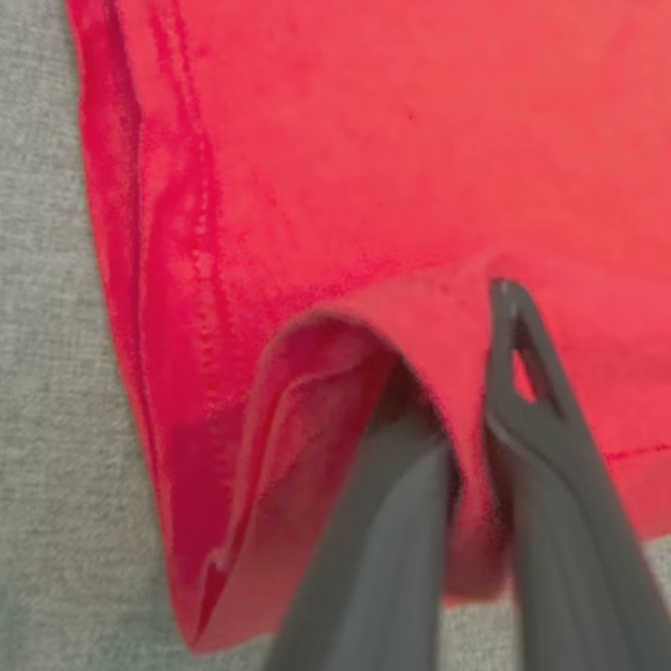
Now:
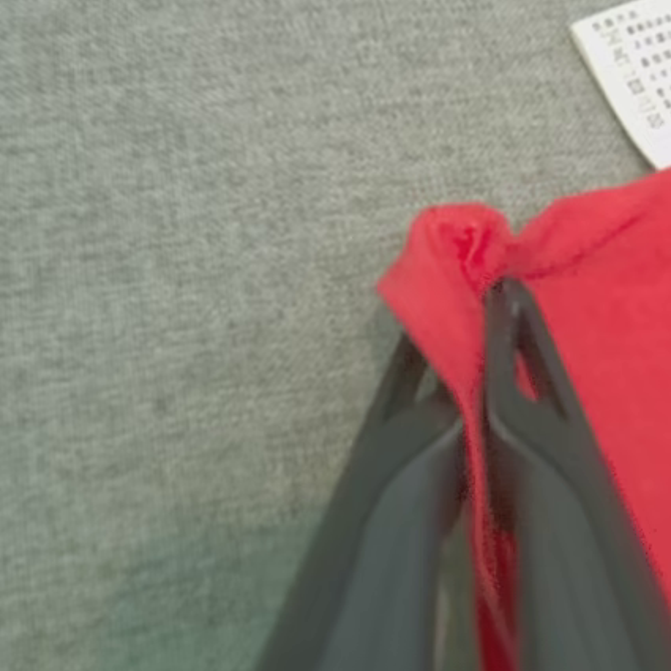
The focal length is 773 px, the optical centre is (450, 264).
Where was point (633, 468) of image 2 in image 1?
[225, 158]
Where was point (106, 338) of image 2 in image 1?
out of view
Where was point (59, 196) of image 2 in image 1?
out of view
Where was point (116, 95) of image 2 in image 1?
out of view
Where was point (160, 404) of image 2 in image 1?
out of view
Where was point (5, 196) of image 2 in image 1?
out of view
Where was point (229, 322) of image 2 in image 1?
out of view
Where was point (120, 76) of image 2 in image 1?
out of view
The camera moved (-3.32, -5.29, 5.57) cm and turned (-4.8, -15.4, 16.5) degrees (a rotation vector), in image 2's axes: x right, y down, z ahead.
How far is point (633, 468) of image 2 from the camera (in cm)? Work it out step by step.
In image 1: (225, 158)
Lens distortion: small
With the camera's turn undone = (225, 158) rotated by (4.8, 15.4, -16.5) degrees = (406, 135)
Disparity in y = 135 - 468 = -333 px
Pixels from centre = 135 - 264 = -129 px
Depth = (focal length × move down - pixels from centre × move ahead) / disparity = (773 × (-5.29) - (-129) × 5.57) / (-333) = (-4089.17 - (-718.53)) / (-333) = -3370.64 / (-333) = 10.1 cm
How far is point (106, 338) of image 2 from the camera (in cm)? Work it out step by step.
In image 1: out of view, so can't triangulate
Depth ≈ 10.0 cm
